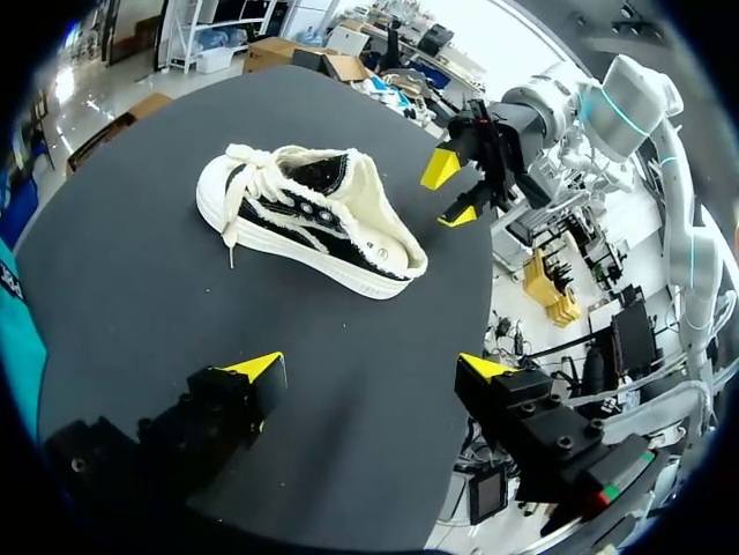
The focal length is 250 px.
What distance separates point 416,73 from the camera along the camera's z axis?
43.81 inches

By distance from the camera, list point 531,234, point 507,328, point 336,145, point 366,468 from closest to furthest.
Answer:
point 366,468, point 336,145, point 507,328, point 531,234

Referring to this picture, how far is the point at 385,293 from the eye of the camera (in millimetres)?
264

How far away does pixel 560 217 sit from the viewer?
1414 millimetres

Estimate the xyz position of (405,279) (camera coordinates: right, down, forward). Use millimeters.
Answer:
(35, 8, 250)

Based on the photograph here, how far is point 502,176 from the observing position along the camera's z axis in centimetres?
23.5

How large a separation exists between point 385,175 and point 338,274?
216 millimetres

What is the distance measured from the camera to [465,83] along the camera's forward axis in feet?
9.572

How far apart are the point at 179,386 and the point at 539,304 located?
100.28 inches

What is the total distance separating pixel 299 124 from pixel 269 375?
40.7 centimetres

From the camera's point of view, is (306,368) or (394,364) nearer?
(306,368)

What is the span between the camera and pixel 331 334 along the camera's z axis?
225 mm

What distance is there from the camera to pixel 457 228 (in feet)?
1.319

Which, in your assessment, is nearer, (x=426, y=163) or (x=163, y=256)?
(x=163, y=256)

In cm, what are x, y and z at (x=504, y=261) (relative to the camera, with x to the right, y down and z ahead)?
(104.2, -7.4, 172.7)

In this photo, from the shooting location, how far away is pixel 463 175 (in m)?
0.529

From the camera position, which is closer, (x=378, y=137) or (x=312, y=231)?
(x=312, y=231)

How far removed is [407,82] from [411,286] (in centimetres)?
137.1

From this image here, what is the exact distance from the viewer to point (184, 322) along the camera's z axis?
0.165 meters

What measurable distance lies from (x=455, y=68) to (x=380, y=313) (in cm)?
456.4

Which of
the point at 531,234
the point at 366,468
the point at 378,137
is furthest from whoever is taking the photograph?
the point at 531,234

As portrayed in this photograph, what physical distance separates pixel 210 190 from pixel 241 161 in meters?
0.043

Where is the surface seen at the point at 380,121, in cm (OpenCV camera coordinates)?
(2.0, -33.9, 48.0)
